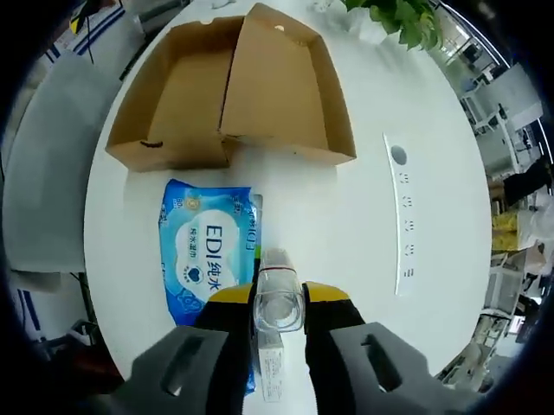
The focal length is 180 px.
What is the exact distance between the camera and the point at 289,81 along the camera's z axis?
0.223 m

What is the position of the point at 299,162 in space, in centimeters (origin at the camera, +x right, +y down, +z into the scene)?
(3.1, -5.8, 24.9)

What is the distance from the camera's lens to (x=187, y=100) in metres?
0.246

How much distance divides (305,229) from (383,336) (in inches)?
7.49

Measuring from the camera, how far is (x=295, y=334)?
21.0 cm

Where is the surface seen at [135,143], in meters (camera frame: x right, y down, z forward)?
(-0.147, -0.064, 0.138)

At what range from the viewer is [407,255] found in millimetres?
244

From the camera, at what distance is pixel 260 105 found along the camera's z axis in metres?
0.184

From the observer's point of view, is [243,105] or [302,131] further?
[302,131]

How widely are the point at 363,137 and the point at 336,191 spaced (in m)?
0.115

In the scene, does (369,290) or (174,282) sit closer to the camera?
(174,282)

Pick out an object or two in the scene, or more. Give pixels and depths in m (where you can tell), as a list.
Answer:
- clear plastic bottle (277, 298)
- shoe box (234, 91): 0.163 m

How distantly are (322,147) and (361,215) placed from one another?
0.370 feet

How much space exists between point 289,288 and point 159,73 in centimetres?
38.4

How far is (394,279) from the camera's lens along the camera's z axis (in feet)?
0.774

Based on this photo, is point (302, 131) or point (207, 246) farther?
point (302, 131)

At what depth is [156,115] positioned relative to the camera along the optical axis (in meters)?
0.236

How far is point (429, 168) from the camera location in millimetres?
280
